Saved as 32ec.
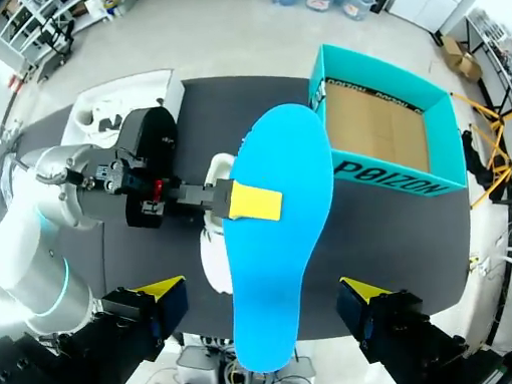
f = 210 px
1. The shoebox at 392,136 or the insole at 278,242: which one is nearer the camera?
the insole
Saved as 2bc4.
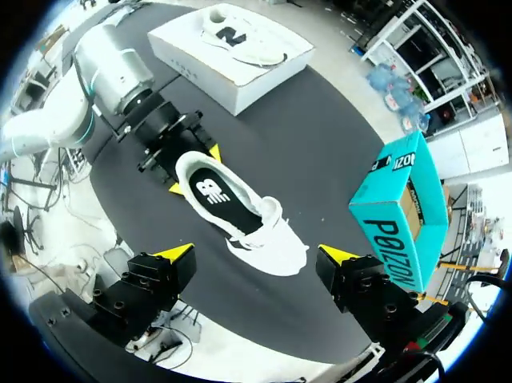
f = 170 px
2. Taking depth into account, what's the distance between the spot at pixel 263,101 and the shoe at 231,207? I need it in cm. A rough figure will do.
roughly 26 cm
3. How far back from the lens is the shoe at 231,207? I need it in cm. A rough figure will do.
roughly 30 cm
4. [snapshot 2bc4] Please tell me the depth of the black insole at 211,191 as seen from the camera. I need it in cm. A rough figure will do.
roughly 29 cm
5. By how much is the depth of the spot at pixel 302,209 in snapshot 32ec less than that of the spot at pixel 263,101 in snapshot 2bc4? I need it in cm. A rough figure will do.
21 cm
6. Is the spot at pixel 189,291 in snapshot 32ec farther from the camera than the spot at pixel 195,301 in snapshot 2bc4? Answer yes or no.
yes
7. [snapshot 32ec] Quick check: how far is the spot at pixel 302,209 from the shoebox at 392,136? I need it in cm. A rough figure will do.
roughly 51 cm
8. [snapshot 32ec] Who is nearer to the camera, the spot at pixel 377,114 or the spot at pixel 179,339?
the spot at pixel 377,114
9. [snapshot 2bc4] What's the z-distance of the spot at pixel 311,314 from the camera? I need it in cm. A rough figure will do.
roughly 34 cm
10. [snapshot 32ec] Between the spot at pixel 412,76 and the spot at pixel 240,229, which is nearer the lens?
the spot at pixel 240,229
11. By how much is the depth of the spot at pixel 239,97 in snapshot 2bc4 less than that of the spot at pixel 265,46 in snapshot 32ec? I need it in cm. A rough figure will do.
119 cm
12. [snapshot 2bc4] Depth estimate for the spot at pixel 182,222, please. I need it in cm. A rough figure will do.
roughly 31 cm
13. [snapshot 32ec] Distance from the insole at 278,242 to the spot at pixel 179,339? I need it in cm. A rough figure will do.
roughly 141 cm
